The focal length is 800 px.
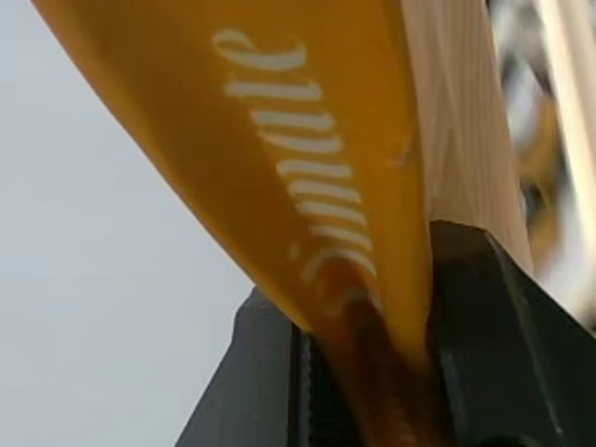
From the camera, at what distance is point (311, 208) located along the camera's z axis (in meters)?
0.067

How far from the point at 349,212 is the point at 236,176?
0.010 metres

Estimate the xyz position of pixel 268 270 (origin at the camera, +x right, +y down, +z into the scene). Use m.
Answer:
(-0.002, 0.004, 0.067)

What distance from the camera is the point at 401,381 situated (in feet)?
0.244

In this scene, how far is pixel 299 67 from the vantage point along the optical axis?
0.068 m

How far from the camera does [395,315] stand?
0.070m

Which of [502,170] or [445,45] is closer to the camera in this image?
[445,45]

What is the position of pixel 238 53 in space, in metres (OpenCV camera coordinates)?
(-0.005, -0.015, 0.067)

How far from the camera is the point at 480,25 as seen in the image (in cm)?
11.2

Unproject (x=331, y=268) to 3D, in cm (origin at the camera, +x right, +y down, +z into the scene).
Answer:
(0.3, 0.4, 6.8)

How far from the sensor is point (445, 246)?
7.8 cm

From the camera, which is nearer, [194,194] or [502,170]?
[194,194]

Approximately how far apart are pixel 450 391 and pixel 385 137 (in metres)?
0.022

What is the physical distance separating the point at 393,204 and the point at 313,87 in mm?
12

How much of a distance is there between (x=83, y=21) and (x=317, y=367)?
0.116ft

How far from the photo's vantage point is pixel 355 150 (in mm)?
68

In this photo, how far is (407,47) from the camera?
2.74 inches

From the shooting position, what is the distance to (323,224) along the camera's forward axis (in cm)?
6.7
